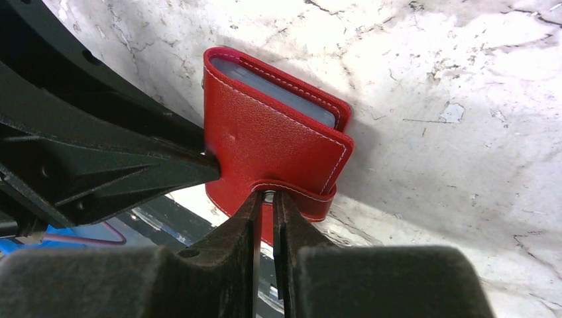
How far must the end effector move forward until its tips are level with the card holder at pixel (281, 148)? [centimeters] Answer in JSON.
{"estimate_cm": 0.6}

